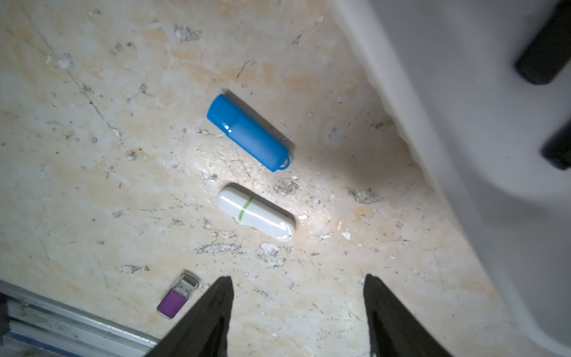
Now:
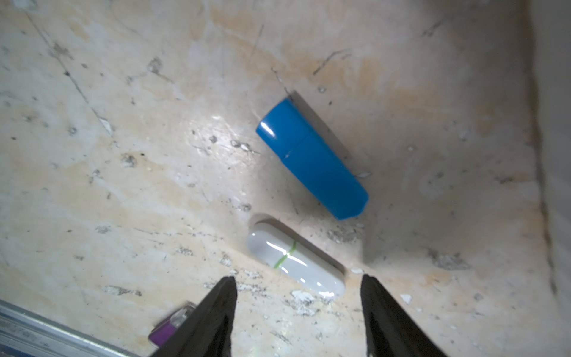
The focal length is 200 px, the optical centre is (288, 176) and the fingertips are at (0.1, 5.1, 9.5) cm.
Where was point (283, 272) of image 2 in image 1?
[250, 228]
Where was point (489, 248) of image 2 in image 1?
[390, 180]
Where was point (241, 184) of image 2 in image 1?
[208, 160]
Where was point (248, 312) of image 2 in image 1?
[232, 271]
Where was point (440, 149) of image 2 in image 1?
[328, 111]
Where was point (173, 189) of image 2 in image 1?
[163, 172]
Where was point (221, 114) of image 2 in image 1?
[186, 112]
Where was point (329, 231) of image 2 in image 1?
[274, 186]
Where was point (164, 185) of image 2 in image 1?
[156, 170]
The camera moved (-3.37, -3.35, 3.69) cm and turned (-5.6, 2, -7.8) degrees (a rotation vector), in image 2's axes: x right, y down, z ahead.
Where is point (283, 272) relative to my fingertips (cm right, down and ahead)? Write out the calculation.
In image 1: (250, 228)
Lens distortion: small
Corrected for the turn = (250, 228) rotated by (5.6, -2, 7.8) degrees = (238, 202)
Parallax in y = 202 - 272 = -70 px
Pixels from centre = 202 - 176 = 26 px
Depth = (focal length * move down - pixels from centre * move ahead) / parallax = (200 * (-3.35) - 26 * 3.69) / (-70) = (-670 - 95.94) / (-70) = -765.94 / (-70) = 10.9 cm
Right of the camera ≈ -0.3 cm
Down from the camera ≈ 4.9 cm
From the fingertips = (right, down, depth) - fingertips = (-0.3, 4.9, 10.9) - (0.1, 5.1, 9.5) = (-0.4, -0.2, 1.4) cm
Would the fingertips close on that exact spot? maybe
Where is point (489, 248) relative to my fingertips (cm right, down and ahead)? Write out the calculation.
In image 1: (390, 180)
Lens distortion: small
Corrected for the turn = (390, 180) rotated by (5.6, -2, 7.8) degrees = (381, 174)
Parallax in x = 381 - 489 = -108 px
Pixels from centre = 381 - 288 = 93 px
Depth = (focal length * move right - pixels from centre * move ahead) / parallax = (200 * (-3.37) - 93 * 3.69) / (-108) = (-674 - 343.17) / (-108) = -1017.17 / (-108) = 9.4 cm
Right of the camera ≈ 9.5 cm
Down from the camera ≈ 3.2 cm
From the fingertips = (right, down, depth) - fingertips = (9.5, 3.2, 9.4) - (0.1, 5.1, 9.5) = (9.4, -1.9, -0.1) cm
Would the fingertips close on that exact spot? no
